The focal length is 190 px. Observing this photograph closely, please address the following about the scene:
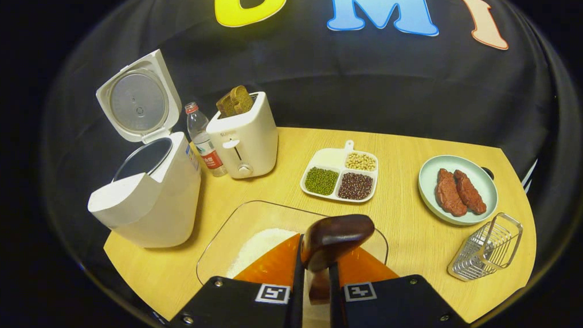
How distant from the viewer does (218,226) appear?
0.362 meters

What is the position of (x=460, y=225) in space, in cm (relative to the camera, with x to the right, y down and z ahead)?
(30.9, 13.6, 21.7)

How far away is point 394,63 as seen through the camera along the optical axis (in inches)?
16.36

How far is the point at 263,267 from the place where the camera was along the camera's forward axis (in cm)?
9.3

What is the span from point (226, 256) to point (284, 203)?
17.6cm

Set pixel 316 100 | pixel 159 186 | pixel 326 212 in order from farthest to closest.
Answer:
1. pixel 316 100
2. pixel 326 212
3. pixel 159 186

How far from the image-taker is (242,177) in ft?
1.473

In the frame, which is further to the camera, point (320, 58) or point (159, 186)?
point (320, 58)

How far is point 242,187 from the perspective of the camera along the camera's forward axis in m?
0.440

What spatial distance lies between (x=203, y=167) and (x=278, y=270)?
0.526 meters

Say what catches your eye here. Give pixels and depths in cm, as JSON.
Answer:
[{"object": "rice tray", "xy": [221, 241], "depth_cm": 32.6}]

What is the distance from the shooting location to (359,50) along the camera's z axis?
0.429 metres

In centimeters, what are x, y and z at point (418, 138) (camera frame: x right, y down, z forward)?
(35.7, -8.2, 43.1)

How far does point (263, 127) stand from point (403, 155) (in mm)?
344

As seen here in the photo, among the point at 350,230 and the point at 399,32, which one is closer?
the point at 350,230

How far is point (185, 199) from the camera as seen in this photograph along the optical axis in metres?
0.332

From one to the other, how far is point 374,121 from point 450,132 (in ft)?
0.989

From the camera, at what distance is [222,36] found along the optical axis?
48.9 centimetres
